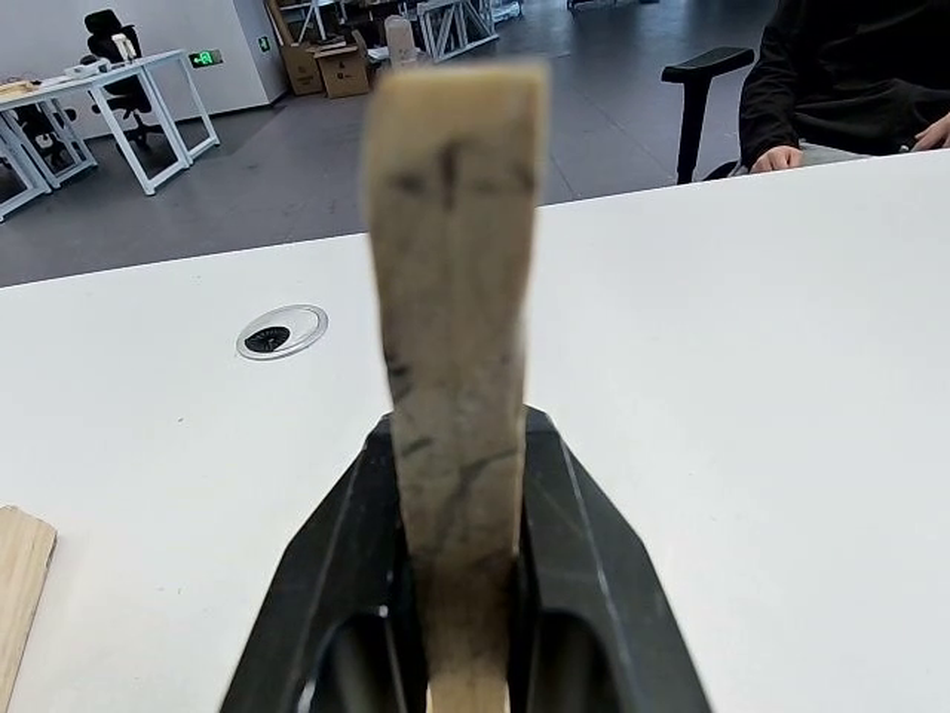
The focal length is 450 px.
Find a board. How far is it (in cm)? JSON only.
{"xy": [453, 134], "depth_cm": 4.1}
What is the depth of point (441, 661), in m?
0.07
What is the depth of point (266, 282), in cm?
33.9
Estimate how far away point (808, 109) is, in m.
0.85
